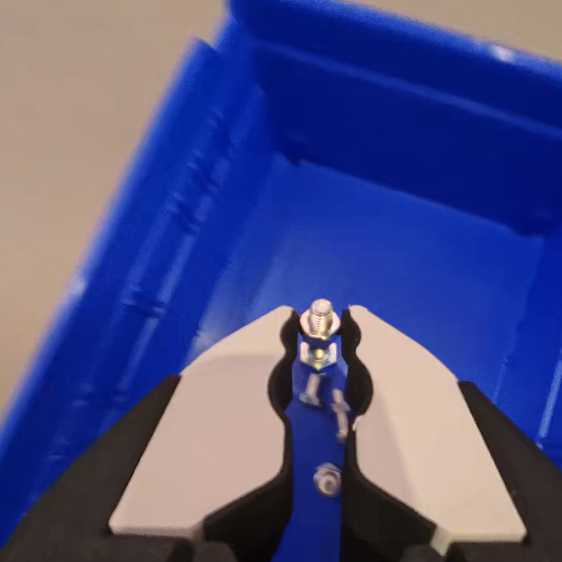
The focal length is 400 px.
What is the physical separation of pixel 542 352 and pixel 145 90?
30.8 cm

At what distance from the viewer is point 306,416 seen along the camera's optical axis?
0.227m

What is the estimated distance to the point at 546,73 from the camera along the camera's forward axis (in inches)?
6.56

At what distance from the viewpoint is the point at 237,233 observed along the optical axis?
26.4cm

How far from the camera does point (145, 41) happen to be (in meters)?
0.328

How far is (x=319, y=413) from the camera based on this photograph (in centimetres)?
22.7

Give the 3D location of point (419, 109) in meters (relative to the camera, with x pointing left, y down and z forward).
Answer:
(-0.070, -0.081, 0.206)

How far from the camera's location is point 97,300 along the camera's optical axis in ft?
0.552

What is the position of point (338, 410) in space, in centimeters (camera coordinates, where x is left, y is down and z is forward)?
(-3.4, 7.5, 21.5)

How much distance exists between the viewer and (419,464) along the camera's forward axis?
0.219ft

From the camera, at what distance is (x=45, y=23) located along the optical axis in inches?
13.45

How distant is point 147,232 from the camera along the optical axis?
187mm

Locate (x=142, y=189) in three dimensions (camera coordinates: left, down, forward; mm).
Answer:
(54, -34, 177)
